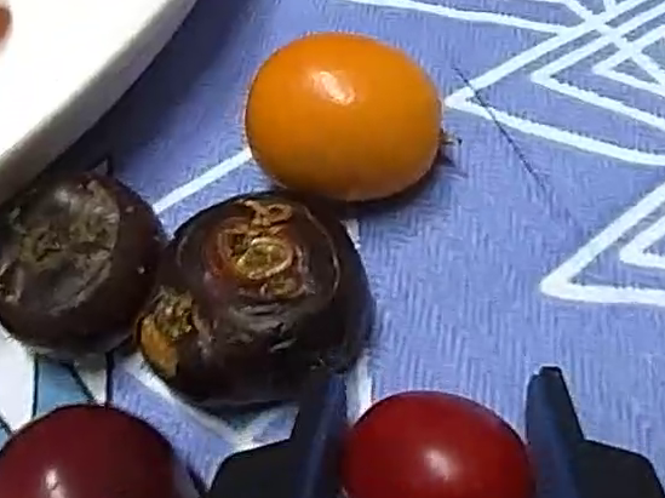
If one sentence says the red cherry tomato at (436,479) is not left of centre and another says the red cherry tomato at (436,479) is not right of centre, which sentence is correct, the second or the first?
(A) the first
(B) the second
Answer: A
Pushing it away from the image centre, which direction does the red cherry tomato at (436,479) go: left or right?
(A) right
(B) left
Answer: A
